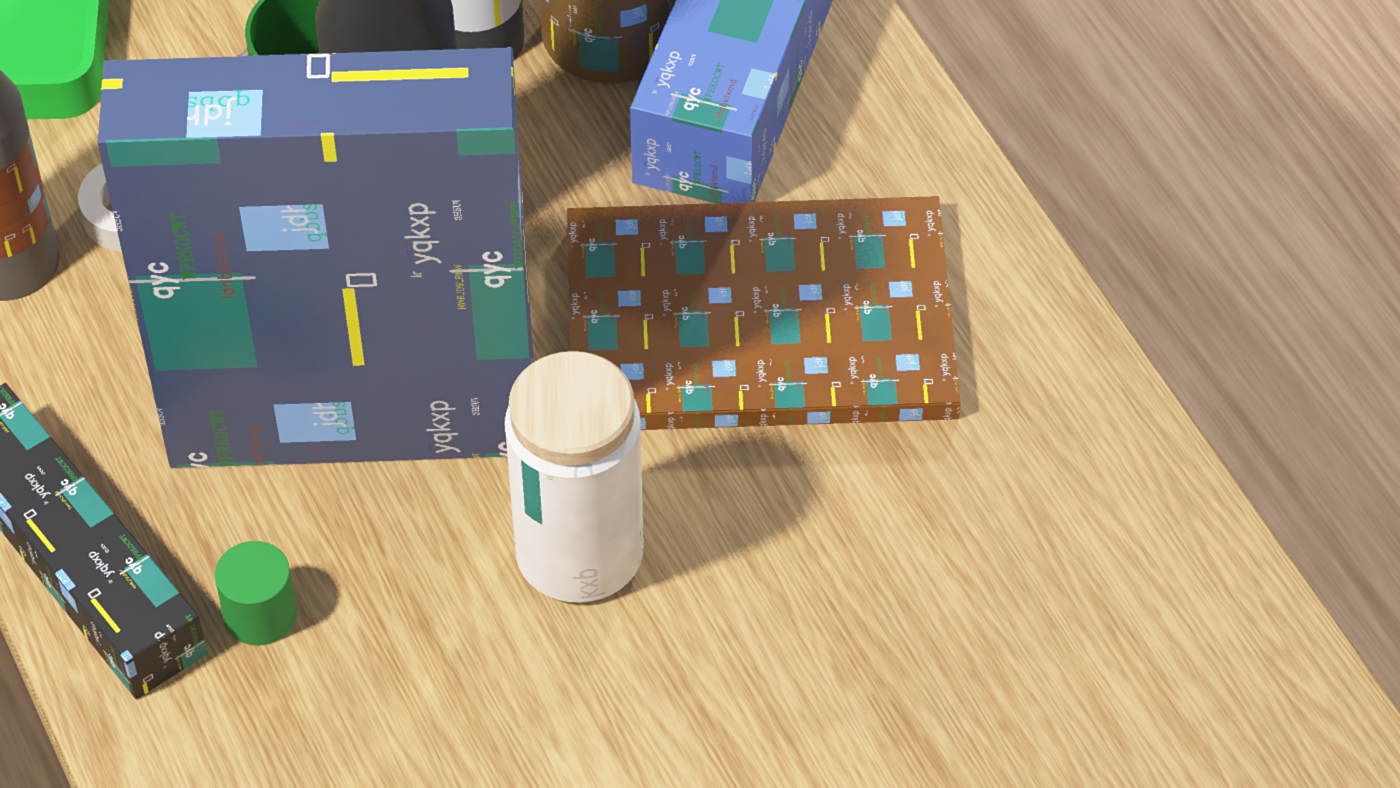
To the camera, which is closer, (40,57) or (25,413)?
(25,413)

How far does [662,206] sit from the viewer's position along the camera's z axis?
2041mm

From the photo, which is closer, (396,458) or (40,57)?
(396,458)

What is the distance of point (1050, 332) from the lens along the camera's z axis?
2007 millimetres

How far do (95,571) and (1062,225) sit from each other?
1.208 m

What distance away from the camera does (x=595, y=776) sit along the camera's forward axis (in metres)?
1.836

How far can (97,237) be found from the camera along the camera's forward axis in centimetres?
203.9

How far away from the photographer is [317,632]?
1.888 meters

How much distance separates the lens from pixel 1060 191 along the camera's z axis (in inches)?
113.72

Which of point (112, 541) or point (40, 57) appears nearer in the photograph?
point (112, 541)

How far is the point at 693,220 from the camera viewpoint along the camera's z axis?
6.677 feet

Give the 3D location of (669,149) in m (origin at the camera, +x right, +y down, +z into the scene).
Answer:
(-0.018, -0.144, 2.034)

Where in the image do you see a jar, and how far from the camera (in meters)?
(575, 476), 1.794 meters

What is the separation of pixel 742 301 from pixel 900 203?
0.390ft

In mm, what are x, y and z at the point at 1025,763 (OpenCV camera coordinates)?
(173, 197, 1841)

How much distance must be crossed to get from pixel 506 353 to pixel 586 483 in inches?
4.40

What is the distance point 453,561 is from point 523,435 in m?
0.154

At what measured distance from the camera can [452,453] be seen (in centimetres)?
195.0
